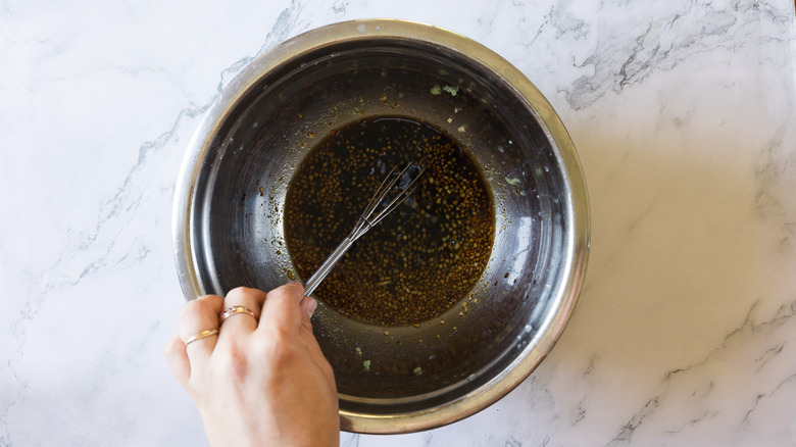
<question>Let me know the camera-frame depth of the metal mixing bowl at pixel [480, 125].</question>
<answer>45.6cm.</answer>
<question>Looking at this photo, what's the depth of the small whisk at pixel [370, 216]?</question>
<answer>46.9cm.</answer>
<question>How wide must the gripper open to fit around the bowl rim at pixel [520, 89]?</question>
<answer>24.5cm.</answer>
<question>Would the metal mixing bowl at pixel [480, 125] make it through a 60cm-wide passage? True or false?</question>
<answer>True.</answer>
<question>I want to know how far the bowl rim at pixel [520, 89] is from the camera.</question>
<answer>37.0cm.</answer>
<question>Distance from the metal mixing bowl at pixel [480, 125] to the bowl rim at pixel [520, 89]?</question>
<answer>8.6cm.</answer>
